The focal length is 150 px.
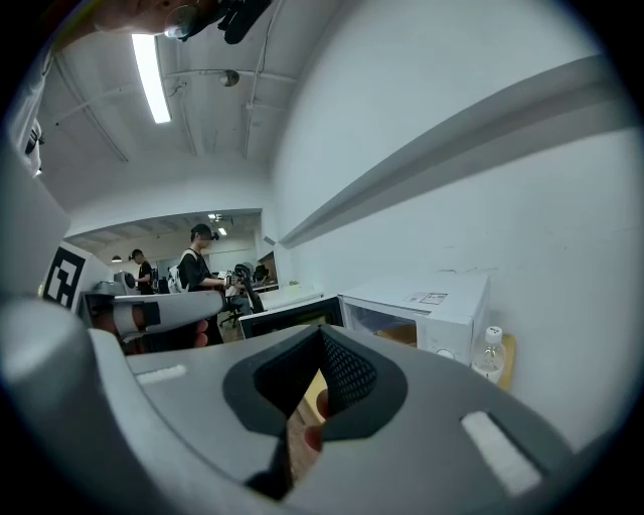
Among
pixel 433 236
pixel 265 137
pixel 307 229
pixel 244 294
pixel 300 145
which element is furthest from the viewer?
pixel 244 294

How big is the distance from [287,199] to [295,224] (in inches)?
15.65

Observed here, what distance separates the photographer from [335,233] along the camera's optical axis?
4.213 feet

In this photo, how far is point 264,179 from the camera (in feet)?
8.62

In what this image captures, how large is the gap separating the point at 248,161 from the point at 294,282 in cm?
245.2

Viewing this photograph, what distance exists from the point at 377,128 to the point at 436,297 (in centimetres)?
69.4

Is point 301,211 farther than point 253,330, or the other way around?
point 301,211

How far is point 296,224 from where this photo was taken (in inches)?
63.34

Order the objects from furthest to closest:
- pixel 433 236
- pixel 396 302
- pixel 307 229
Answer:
1. pixel 307 229
2. pixel 433 236
3. pixel 396 302

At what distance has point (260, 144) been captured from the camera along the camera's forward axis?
7.279ft

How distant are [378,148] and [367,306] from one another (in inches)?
25.26

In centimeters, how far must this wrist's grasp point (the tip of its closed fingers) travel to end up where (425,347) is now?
29.9

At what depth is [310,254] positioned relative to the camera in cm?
181.3

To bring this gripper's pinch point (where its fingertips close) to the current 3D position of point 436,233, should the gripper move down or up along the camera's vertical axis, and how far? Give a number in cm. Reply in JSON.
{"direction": "up", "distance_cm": 13.7}

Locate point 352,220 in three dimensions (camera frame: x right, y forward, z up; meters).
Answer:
(0.221, 1.061, 0.233)

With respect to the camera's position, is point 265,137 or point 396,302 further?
point 265,137

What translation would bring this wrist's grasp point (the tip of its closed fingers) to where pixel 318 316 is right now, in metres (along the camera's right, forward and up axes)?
(-0.005, 0.419, -0.176)

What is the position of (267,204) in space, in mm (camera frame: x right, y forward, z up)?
(-997, 2614, 888)

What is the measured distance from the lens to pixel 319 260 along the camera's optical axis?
1.62 m

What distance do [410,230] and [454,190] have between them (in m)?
0.28

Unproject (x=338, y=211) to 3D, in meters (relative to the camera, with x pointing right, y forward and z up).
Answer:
(0.135, 1.192, 0.335)

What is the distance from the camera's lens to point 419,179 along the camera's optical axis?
0.59m

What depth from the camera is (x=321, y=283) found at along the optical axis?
5.390 ft

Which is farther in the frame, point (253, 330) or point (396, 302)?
point (253, 330)

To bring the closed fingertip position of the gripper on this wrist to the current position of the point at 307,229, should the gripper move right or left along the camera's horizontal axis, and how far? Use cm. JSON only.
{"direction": "left", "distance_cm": 16.5}

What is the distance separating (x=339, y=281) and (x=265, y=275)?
3.72 m

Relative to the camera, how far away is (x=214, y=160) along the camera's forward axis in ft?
7.24
